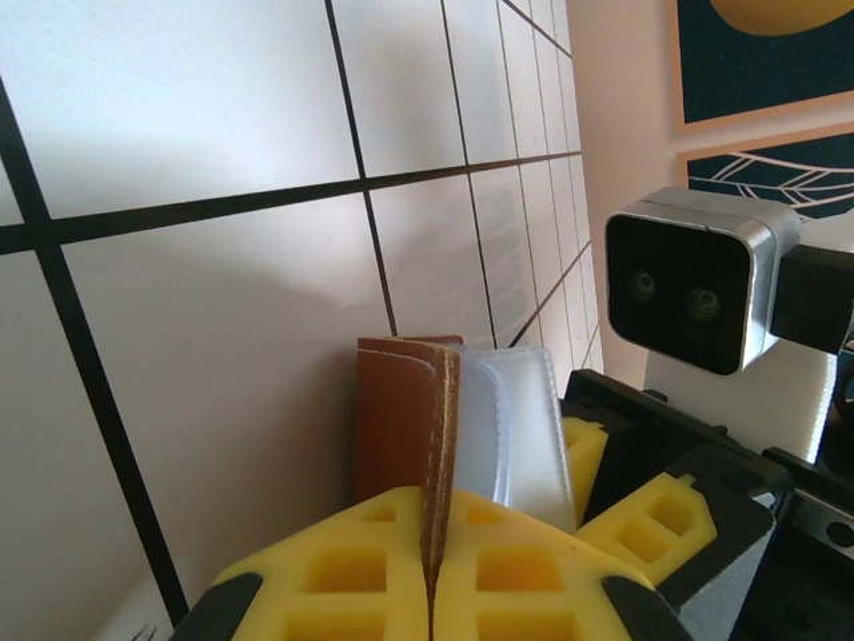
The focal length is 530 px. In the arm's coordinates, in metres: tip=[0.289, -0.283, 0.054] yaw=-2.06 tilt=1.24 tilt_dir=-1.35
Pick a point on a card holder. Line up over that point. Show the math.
Card holder: at (399, 419)
Spot straight below the gripper: (238, 501)
Gap right in the image ≈ 0.016 m
Gap up in the image ≈ 0.017 m
Image right, in the arm's axes = (cos(yaw), sin(yaw)) = (cos(-2.06), sin(-2.06)) = (-0.470, -0.883)
Image up, in the arm's axes = (-sin(yaw), cos(yaw)) = (0.883, -0.470)
Move = gap right * image right + gap up * image up = 0.016 * (-0.470, -0.883) + 0.017 * (0.883, -0.470) = (0.007, -0.022) m
Target = tip + move = (0.289, -0.283) + (0.007, -0.022) = (0.296, -0.305) m
Length of the move = sqrt(0.007^2 + (-0.022)^2) = 0.023 m
Lined up before moving (within 0.02 m)? 0.023 >= 0.02, so no
